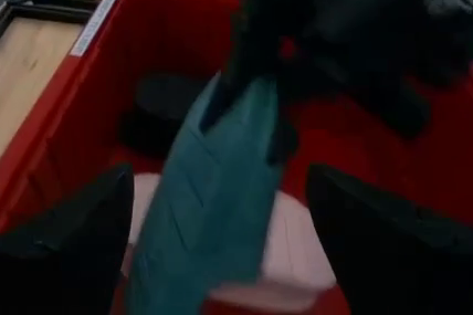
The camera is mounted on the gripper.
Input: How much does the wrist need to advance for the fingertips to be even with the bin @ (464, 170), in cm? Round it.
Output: 23 cm.
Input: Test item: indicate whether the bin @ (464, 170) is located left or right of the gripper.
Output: Right.
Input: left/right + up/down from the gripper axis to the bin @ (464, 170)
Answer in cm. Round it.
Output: 28 cm to the right / 12 cm down.
